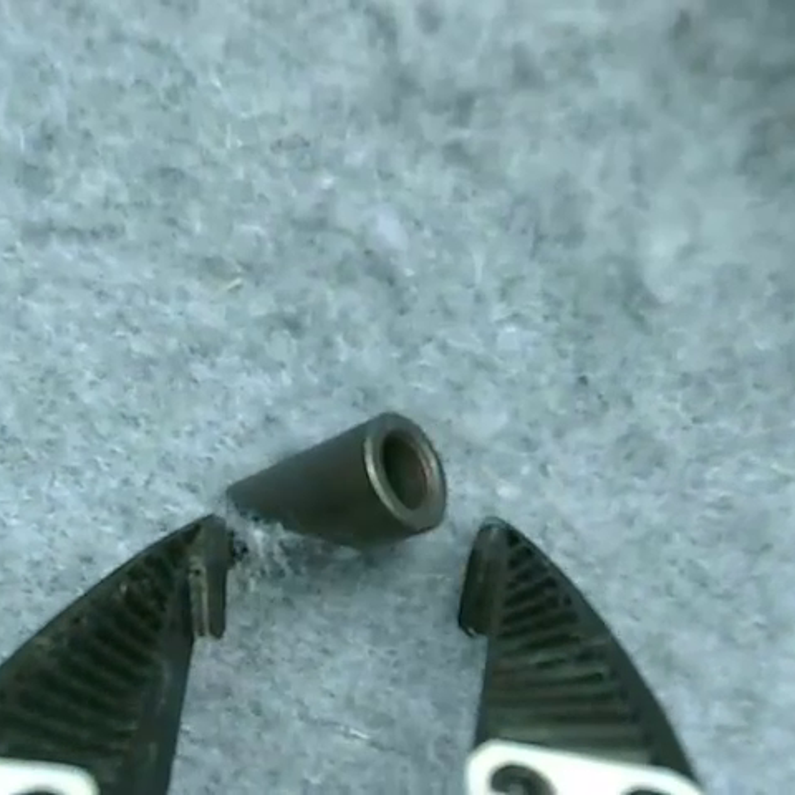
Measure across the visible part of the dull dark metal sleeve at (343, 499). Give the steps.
True size ≈ 1.7 cm
Edge pixels: (318, 444), (364, 545)
Size in pixels = √((364 − 318)² + (545 − 444)²) = 111 px
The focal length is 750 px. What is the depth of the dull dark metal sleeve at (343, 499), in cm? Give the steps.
Distance from the camera = focal length × true size ÷ size in pixels = 750 × 1.7 ÷ 111 = 11.5 cm
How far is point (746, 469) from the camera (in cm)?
11.4
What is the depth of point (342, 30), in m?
0.111
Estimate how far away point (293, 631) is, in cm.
13.5
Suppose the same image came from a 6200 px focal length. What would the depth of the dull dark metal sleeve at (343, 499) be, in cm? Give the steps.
Distance from the camera = focal length × true size ÷ size in pixels = 6200 × 1.7 ÷ 111 = 95.0 cm
